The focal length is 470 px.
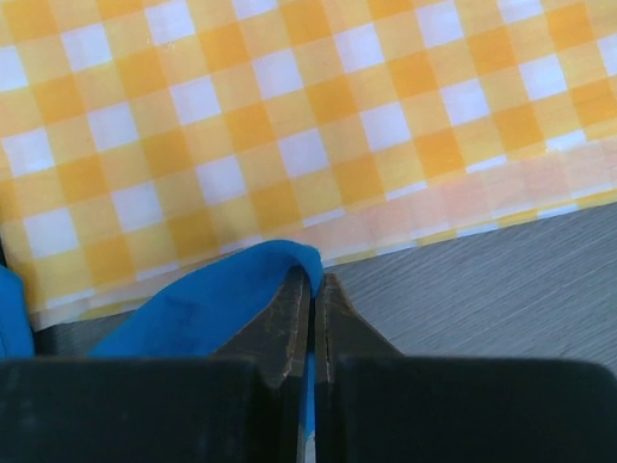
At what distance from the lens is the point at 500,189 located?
0.926ft

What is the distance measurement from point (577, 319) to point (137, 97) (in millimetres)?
303

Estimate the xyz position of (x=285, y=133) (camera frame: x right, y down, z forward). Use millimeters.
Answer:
(-13, -59, 282)

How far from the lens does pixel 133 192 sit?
282mm

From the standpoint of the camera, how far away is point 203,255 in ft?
0.924

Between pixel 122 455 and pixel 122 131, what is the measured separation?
0.280 metres

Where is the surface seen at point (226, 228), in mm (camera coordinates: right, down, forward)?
(-49, -2, 282)

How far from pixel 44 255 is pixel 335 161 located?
0.181 meters

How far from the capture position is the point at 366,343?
8.7 centimetres

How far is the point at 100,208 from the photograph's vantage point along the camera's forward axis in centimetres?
28.1

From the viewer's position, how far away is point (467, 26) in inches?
11.08

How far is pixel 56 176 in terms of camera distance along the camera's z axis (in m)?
0.281

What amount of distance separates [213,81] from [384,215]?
0.131m

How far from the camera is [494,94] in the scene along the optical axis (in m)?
0.282
